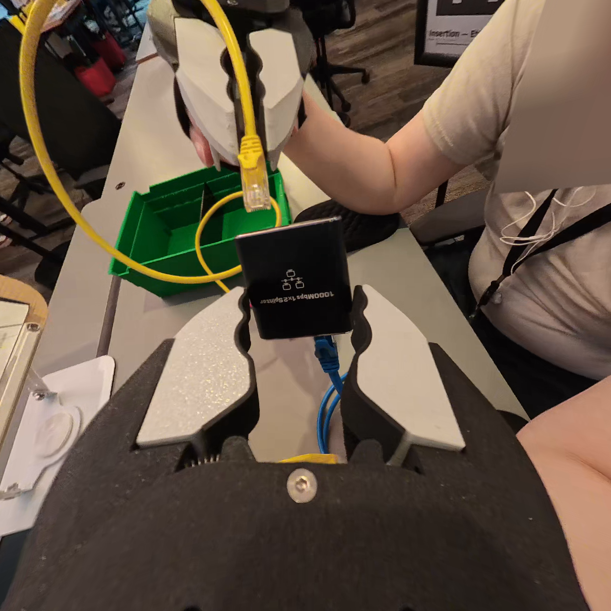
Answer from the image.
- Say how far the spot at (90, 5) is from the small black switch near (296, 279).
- They're about 230.0 inches apart.
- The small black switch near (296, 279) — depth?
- 4.9 inches or so.
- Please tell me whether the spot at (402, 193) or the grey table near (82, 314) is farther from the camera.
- I think the grey table near (82, 314).
